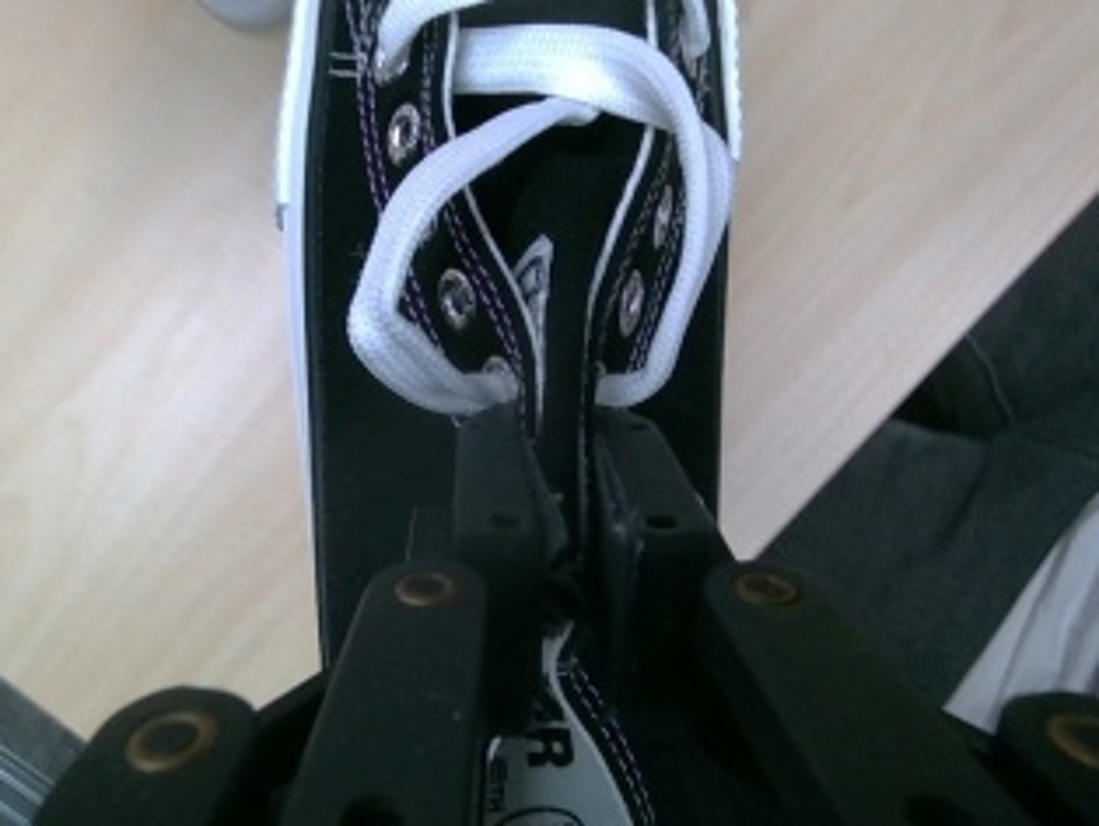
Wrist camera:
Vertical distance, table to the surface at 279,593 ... 0.0cm
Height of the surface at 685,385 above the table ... 14.8cm
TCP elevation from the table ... 19.7cm
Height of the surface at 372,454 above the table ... 15.0cm
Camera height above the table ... 30.8cm
